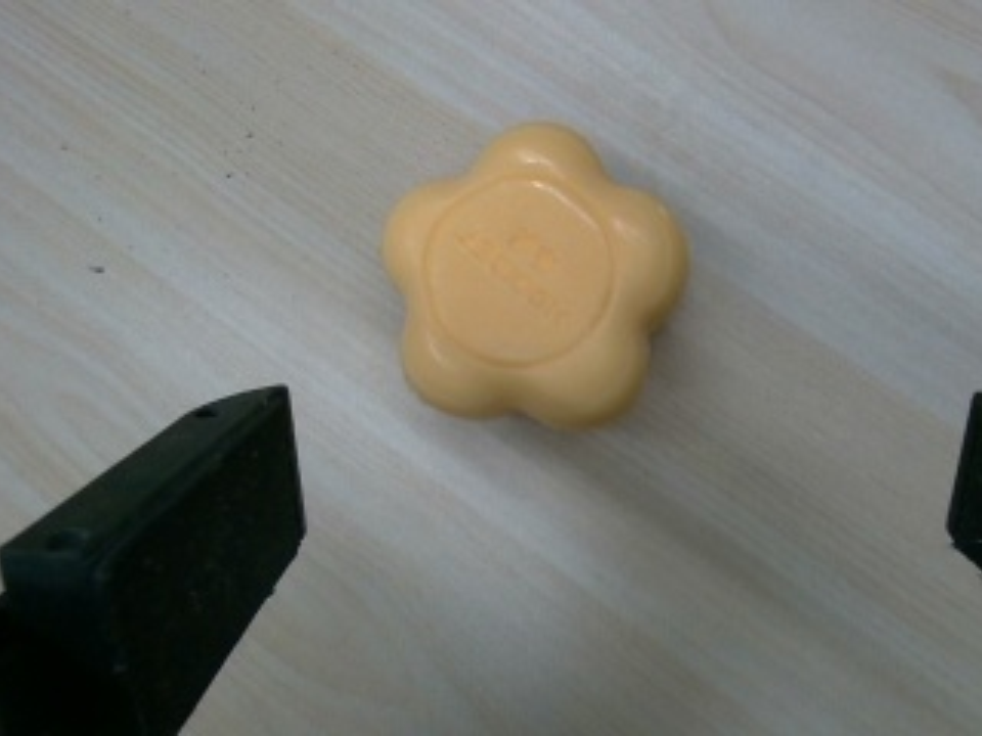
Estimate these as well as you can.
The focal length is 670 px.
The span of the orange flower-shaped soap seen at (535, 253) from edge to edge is 5.9 centimetres.
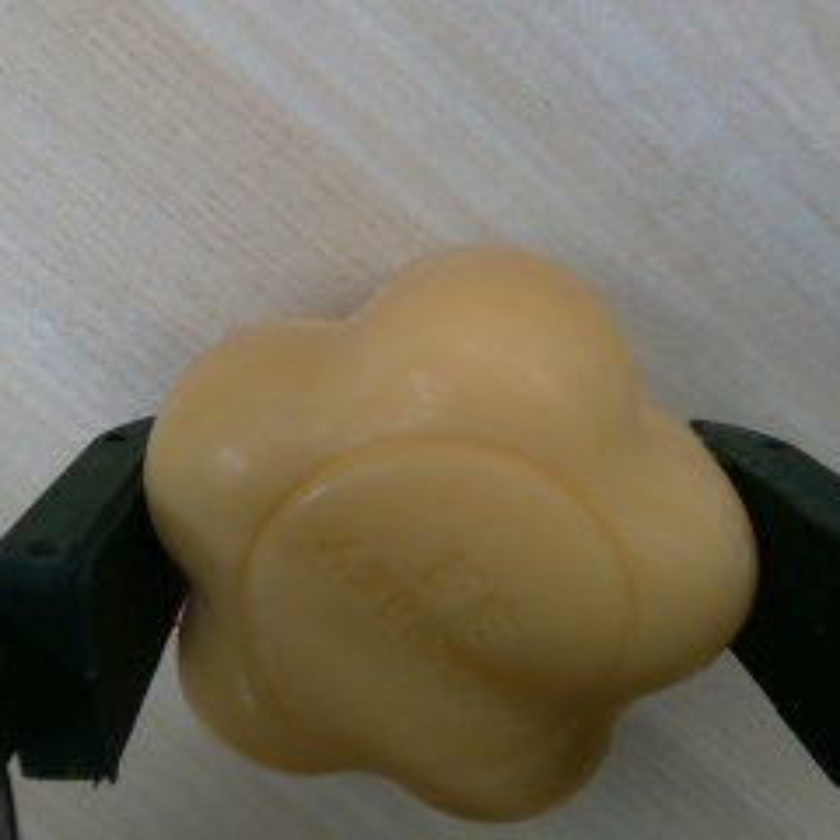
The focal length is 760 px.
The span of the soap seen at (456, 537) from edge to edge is 5.2 centimetres.
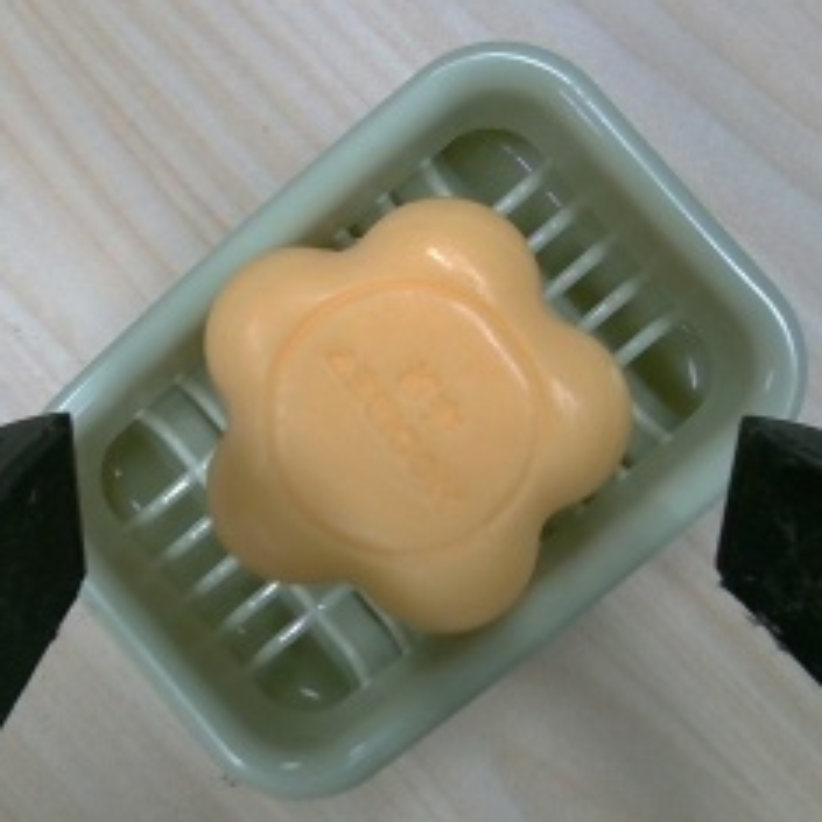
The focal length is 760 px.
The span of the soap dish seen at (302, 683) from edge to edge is 8.6 centimetres.
